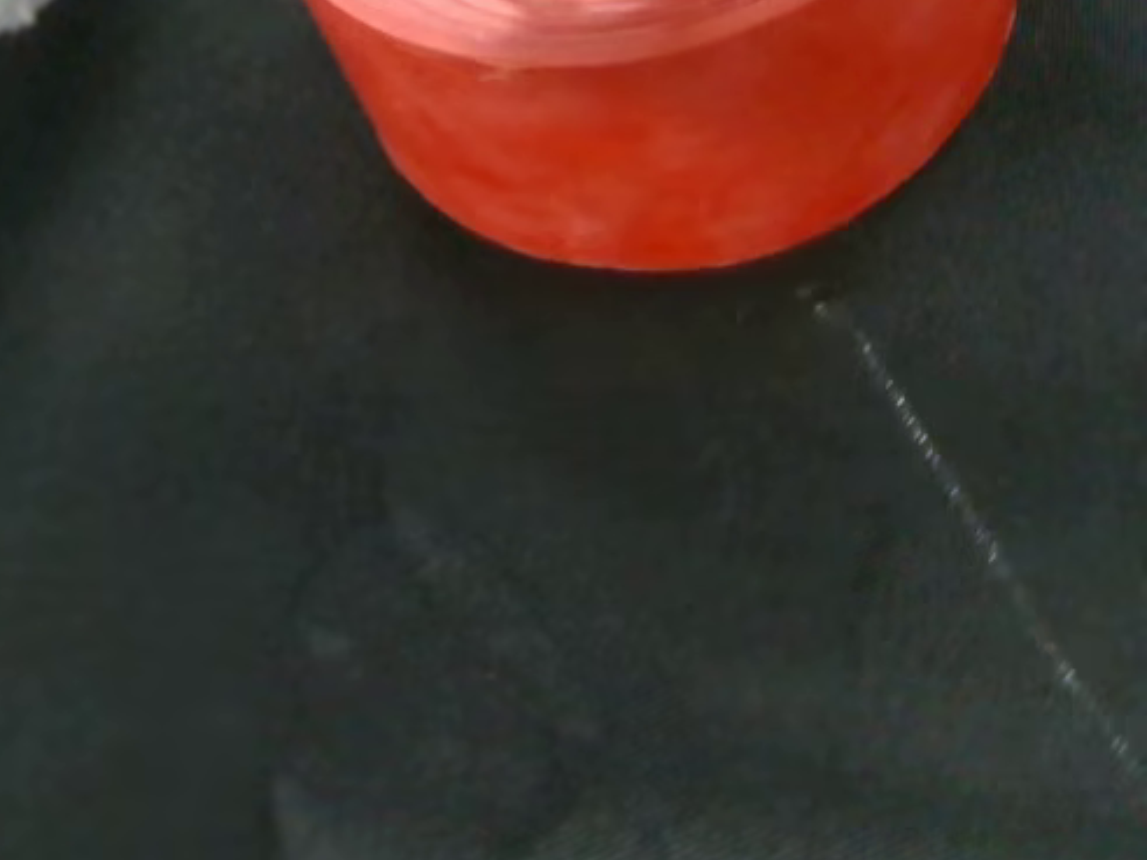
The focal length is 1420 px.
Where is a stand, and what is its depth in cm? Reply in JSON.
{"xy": [681, 87], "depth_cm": 15.1}
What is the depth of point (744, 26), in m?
0.144
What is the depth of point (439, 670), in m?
0.174
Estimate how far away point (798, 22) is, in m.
0.146
